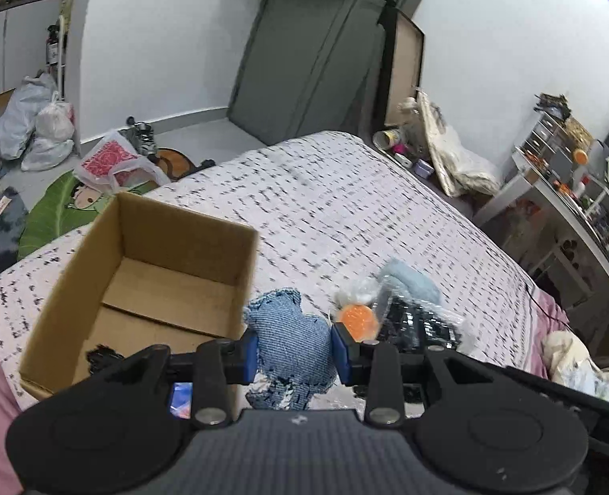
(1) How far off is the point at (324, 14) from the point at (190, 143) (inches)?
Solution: Around 35.2 inches, point to point.
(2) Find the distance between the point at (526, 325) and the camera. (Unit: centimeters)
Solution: About 46.8 centimeters.
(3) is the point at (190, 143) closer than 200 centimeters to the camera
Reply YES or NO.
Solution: YES
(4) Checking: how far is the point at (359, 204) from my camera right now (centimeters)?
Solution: About 53.6 centimeters.
